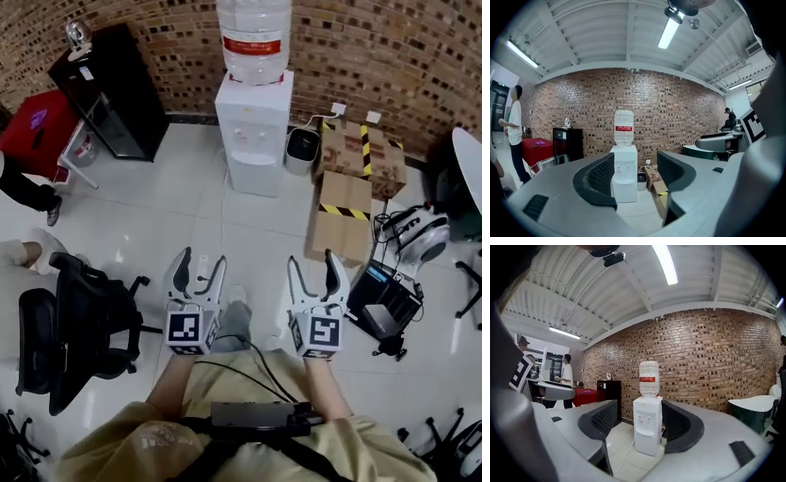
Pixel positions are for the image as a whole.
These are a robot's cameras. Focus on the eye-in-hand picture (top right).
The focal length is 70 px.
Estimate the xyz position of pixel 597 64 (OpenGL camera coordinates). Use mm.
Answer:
(-965, 1288, -1306)

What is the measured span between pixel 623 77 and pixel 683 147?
194.2 cm

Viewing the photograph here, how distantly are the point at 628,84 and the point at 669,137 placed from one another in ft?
4.613

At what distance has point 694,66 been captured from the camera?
5.070 ft

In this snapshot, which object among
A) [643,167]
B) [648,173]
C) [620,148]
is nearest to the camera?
[620,148]

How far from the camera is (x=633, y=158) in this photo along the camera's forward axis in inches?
26.76

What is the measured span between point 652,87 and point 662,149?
1348 mm

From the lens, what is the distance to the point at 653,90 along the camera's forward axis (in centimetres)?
144.7

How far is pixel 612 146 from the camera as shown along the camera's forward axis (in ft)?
3.911

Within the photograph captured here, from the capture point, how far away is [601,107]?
4.056 feet

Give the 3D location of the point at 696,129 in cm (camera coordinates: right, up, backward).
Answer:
(159.6, -32.7, -154.6)

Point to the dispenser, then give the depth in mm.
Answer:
(623, 178), 659 mm

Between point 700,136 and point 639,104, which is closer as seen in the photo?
point 639,104

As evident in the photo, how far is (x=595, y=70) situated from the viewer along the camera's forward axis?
128.9cm

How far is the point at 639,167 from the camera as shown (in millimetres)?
1216

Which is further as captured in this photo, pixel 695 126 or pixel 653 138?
pixel 695 126

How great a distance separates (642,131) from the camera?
131.4 centimetres

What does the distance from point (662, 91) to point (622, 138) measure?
1307 mm
